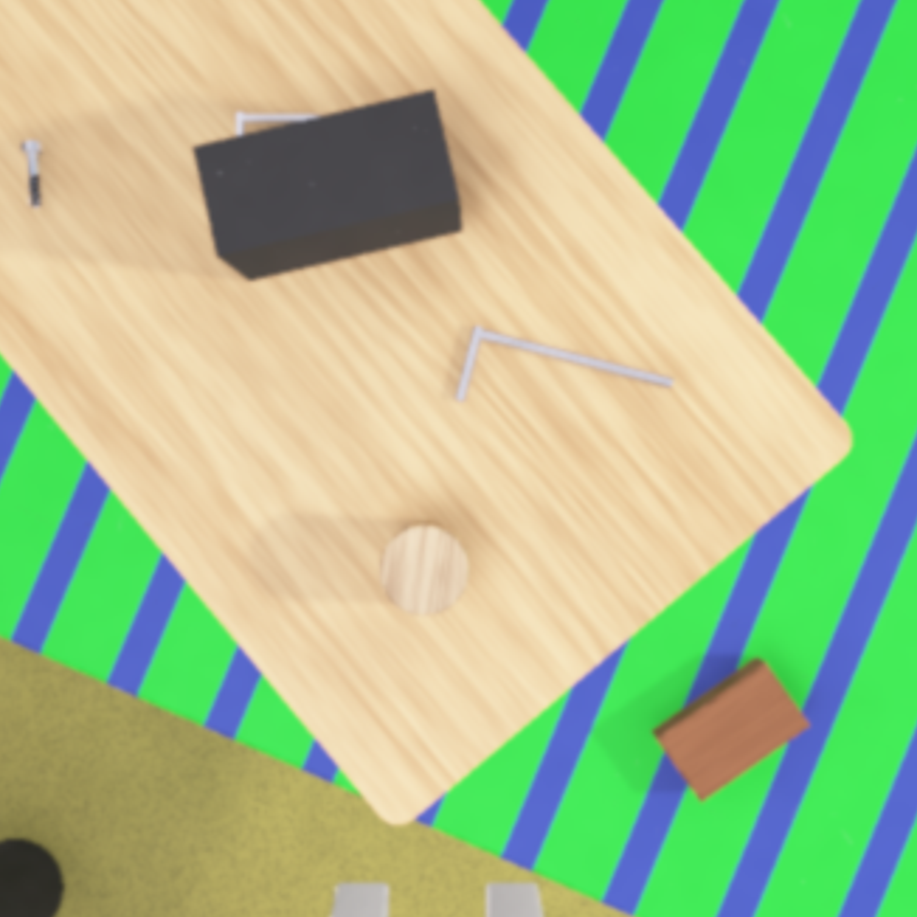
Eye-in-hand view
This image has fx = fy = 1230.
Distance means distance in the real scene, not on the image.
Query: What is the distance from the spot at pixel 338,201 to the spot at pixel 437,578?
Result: around 14.8 cm
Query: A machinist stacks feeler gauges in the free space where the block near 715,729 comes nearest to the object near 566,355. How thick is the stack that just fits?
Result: around 11.4 cm
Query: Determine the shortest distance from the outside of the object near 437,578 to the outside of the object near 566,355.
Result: around 5.1 cm
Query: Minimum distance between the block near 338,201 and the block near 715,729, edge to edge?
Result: around 21.2 cm
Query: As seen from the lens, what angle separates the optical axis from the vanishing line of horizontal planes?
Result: around 89 deg
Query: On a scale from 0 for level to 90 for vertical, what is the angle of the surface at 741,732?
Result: around 0 deg
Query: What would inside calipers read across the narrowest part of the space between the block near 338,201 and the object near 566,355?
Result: around 4.0 cm
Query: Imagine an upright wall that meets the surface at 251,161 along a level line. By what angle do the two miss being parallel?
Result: around 90 deg
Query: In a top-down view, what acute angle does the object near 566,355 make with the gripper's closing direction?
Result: around 15 deg
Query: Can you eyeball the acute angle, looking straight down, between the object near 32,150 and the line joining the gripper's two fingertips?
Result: around 85 deg
